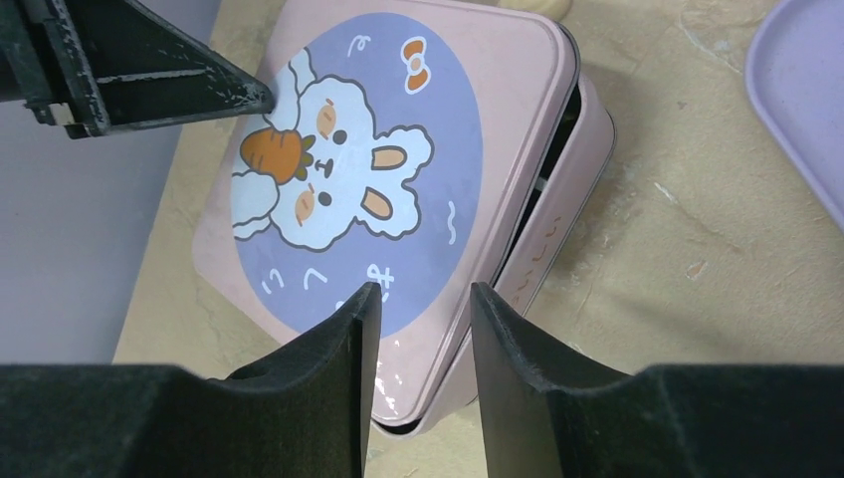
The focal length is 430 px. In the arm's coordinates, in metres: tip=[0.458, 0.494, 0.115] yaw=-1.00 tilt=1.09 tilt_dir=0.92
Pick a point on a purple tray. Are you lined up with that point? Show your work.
Purple tray: at (795, 55)
Where the gripper would land, going straight down: (461, 289)
Error right in the image: about 0.115 m
Error up in the image: about 0.090 m
Image right, in the arm's axes = (cos(yaw), sin(yaw)) = (cos(-1.00), sin(-1.00)) = (0.540, -0.841)
Image up, in the arm's axes = (-sin(yaw), cos(yaw)) = (0.841, 0.540)
Move = error right * image right + error up * image up = 0.115 * (0.540, -0.841) + 0.090 * (0.841, 0.540) = (0.138, -0.048) m
Goal = tip + move = (0.458, 0.494) + (0.138, -0.048) = (0.596, 0.446) m
Length of the move = sqrt(0.138^2 + (-0.048)^2) = 0.146 m
Lined up (within 0.02 m)? 0.146 >= 0.02, so no
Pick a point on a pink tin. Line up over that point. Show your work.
Pink tin: at (408, 179)
Where the gripper would land, going straight down: (461, 289)
Error right in the image: about -0.026 m
Error up in the image: about 0.047 m
Image right, in the arm's axes = (cos(yaw), sin(yaw)) = (cos(-1.00), sin(-1.00)) = (0.540, -0.841)
Image up, in the arm's axes = (-sin(yaw), cos(yaw)) = (0.841, 0.540)
Move = error right * image right + error up * image up = -0.026 * (0.540, -0.841) + 0.047 * (0.841, 0.540) = (0.025, 0.047) m
Goal = tip + move = (0.458, 0.494) + (0.025, 0.047) = (0.483, 0.541) m
Length of the move = sqrt(0.025^2 + 0.047^2) = 0.053 m
Lined up already (within 0.02 m)? 0.053 >= 0.02, so no
